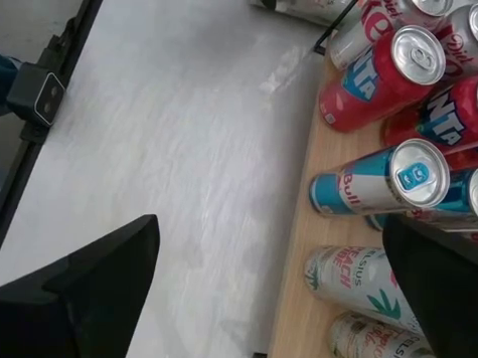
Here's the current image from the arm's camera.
The arm's lateral step to align the jaws with the blue Red Bull can at column 393, row 181 is 10 centimetres to the right.
Compared with the fingertips, the white can at column 350, row 280 sits off to the side by 8 centimetres to the right.
The wooden board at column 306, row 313 is located 26 centimetres from the end effector's fingertips.
Projected onto the approach axis, the distance from the fingertips to the blue Red Bull can at column 393, row 181 comes to 12 centimetres.
